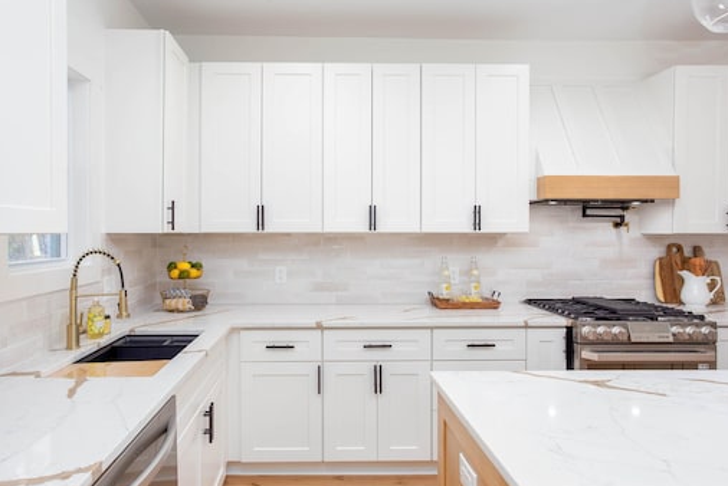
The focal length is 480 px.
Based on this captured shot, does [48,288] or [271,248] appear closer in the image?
[48,288]

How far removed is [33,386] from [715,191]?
12.3ft

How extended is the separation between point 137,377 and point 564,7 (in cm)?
305

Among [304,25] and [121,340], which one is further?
[304,25]

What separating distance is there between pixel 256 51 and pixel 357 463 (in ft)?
9.01

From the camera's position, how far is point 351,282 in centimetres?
333

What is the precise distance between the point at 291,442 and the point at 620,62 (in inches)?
132

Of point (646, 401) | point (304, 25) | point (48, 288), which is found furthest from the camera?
point (304, 25)

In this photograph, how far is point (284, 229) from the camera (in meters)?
2.96

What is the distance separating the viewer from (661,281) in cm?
340

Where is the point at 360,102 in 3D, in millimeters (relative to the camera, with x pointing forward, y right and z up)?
(2973, -27, 866)

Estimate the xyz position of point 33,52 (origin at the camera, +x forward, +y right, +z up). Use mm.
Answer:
(1196, -846, 488)

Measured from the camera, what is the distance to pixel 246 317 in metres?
2.77

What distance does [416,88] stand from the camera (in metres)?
3.00

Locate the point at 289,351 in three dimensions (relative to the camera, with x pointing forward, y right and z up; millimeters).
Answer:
(2660, -421, -612)

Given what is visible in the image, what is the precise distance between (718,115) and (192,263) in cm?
346

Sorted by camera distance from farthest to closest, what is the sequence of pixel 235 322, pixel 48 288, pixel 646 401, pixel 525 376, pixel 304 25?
1. pixel 304 25
2. pixel 235 322
3. pixel 48 288
4. pixel 525 376
5. pixel 646 401

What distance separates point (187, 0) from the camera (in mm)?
2774

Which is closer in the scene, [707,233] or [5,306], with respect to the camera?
[5,306]

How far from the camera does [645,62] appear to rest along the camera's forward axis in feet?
11.4

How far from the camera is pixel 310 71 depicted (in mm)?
2949

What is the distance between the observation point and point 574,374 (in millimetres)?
1634

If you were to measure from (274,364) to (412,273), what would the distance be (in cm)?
119
